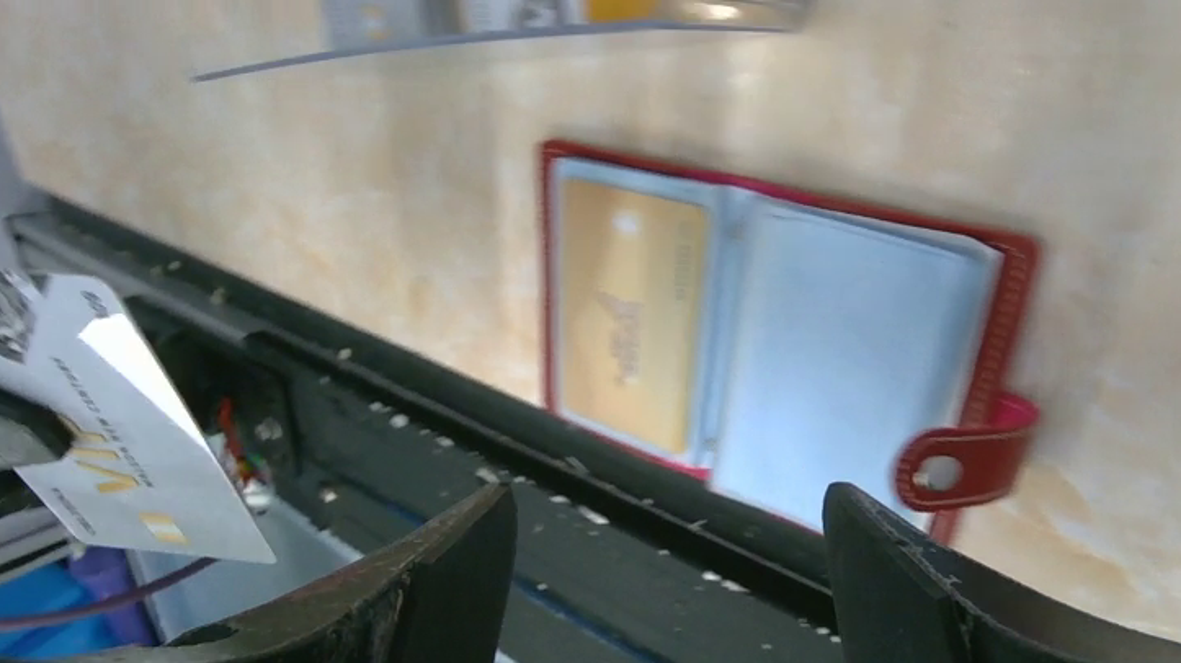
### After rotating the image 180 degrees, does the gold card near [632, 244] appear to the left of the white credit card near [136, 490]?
yes

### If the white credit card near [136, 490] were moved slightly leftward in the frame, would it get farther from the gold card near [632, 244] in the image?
yes

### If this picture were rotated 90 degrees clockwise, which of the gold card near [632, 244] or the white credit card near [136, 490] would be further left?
the white credit card

